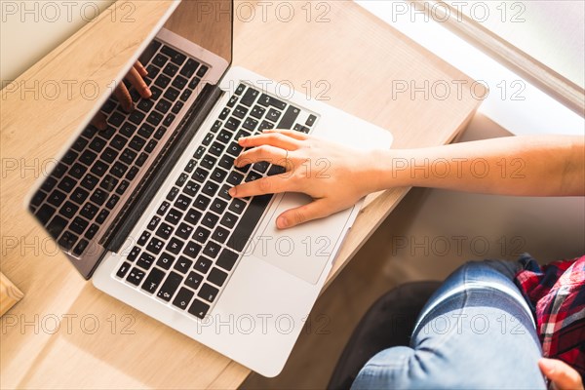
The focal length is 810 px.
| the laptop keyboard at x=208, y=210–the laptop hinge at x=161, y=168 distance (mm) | 76 |
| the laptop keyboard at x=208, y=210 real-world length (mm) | 276 |
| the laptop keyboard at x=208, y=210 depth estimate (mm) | 967 |
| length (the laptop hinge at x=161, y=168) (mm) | 243 |
